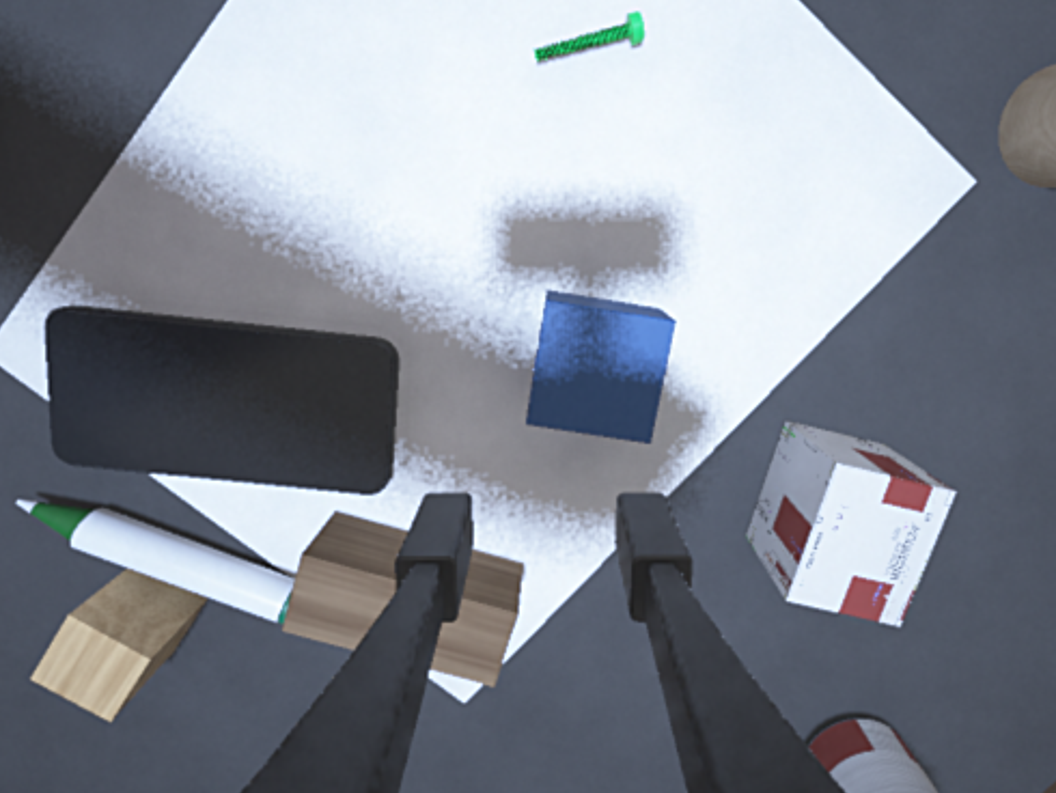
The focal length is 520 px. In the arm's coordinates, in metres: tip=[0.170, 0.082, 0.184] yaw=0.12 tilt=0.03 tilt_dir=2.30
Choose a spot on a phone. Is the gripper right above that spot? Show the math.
Phone: at (220, 399)
Where the gripper would land: (548, 398)
Error right in the image ≈ -0.145 m
Error up in the image ≈ -0.011 m
Image right, in the arm's axes = (cos(yaw), sin(yaw)) = (cos(0.12), sin(0.12)) = (0.993, 0.120)
Image up, in the arm's axes = (-sin(yaw), cos(yaw)) = (-0.120, 0.993)
Move = error right · image right + error up · image up = -0.145 · (0.993, 0.120) + (-0.011) · (-0.120, 0.993) = (-0.143, -0.028) m
Goal = tip + move = (0.170, 0.082) + (-0.143, -0.028) = (0.027, 0.054) m
Length of the move = √((-0.143)² + (-0.028)²) = 0.146 m
Lined up (within 0.02 m)? 0.146 ≥ 0.02, so no
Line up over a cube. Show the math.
Cube: at (117, 641)
Where the gripper would land: (548, 398)
Error right in the image ≈ -0.180 m
Error up in the image ≈ -0.107 m
Image right, in the arm's axes = (cos(yaw), sin(yaw)) = (cos(0.12), sin(0.12)) = (0.993, 0.120)
Image up, in the arm's axes = (-sin(yaw), cos(yaw)) = (-0.120, 0.993)
Move = error right · image right + error up · image up = -0.180 · (0.993, 0.120) + (-0.107) · (-0.120, 0.993) = (-0.166, -0.128) m
Goal = tip + move = (0.170, 0.082) + (-0.166, -0.128) = (0.004, -0.046) m
Length of the move = √((-0.166)² + (-0.128)²) = 0.210 m
Already lined up (within 0.02 m)? 0.210 ≥ 0.02, so no
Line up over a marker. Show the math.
Marker: at (169, 557)
Where the gripper would land: (548, 398)
Error right in the image ≈ -0.171 m
Error up in the image ≈ -0.082 m
Image right, in the arm's axes = (cos(yaw), sin(yaw)) = (cos(0.12), sin(0.12)) = (0.993, 0.120)
Image up, in the arm's axes = (-sin(yaw), cos(yaw)) = (-0.120, 0.993)
Move = error right · image right + error up · image up = -0.171 · (0.993, 0.120) + (-0.082) · (-0.120, 0.993) = (-0.160, -0.102) m
Goal = tip + move = (0.170, 0.082) + (-0.160, -0.102) = (0.010, -0.020) m
Length of the move = √((-0.160)² + (-0.102)²) = 0.190 m
Already lined up (within 0.02 m)? 0.190 ≥ 0.02, so no
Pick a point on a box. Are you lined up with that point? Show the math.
Box: at (845, 522)
Where the gripper would land: (548, 398)
Error right in the image ≈ 0.114 m
Error up in the image ≈ -0.045 m
Image right, in the arm's axes = (cos(yaw), sin(yaw)) = (cos(0.12), sin(0.12)) = (0.993, 0.120)
Image up, in the arm's axes = (-sin(yaw), cos(yaw)) = (-0.120, 0.993)
Move = error right · image right + error up · image up = 0.114 · (0.993, 0.120) + (-0.045) · (-0.120, 0.993) = (0.119, -0.031) m
Goal = tip + move = (0.170, 0.082) + (0.119, -0.031) = (0.289, 0.051) m
Length of the move = √(0.119² + (-0.031)²) = 0.123 m
Lined up (within 0.02 m)? 0.123 ≥ 0.02, so no
